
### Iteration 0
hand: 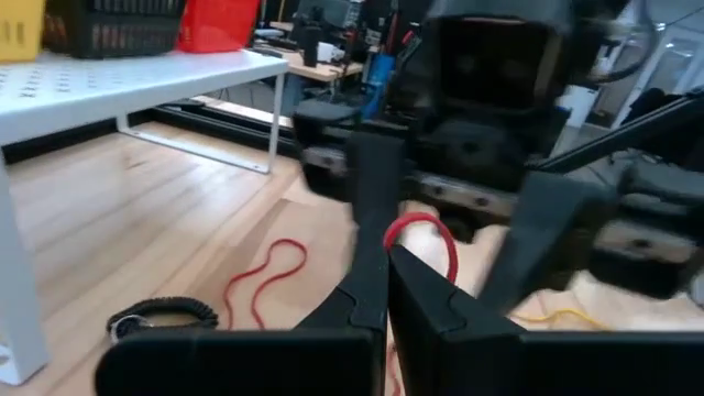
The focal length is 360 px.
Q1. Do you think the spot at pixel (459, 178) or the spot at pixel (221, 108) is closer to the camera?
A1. spot at pixel (459, 178)

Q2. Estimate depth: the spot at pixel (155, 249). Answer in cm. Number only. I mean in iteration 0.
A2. 28.5


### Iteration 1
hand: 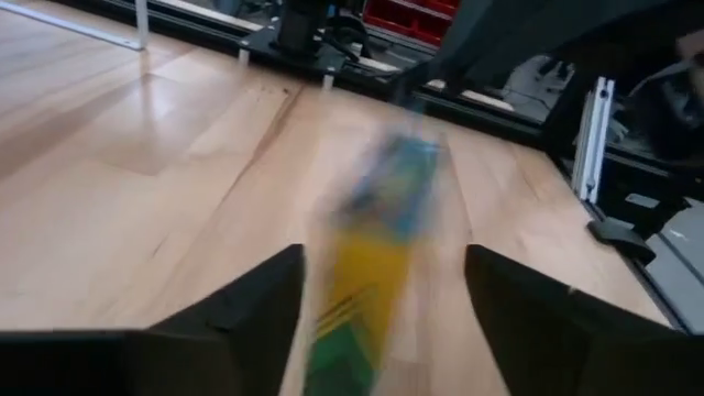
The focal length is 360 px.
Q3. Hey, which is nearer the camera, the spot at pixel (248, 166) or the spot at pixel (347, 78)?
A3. spot at pixel (248, 166)

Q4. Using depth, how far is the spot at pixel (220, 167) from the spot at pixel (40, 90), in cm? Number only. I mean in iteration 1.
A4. 16.2

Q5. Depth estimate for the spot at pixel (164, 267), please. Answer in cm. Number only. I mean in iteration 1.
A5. 18.3

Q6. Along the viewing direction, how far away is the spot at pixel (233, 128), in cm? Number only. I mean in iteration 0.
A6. 51.5

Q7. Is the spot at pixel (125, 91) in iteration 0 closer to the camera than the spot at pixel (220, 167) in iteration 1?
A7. Yes.

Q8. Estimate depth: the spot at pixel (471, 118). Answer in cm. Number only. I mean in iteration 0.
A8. 16.1

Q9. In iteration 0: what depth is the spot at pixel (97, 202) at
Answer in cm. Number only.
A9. 32.2

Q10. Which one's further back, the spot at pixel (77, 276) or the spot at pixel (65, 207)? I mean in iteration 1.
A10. spot at pixel (65, 207)

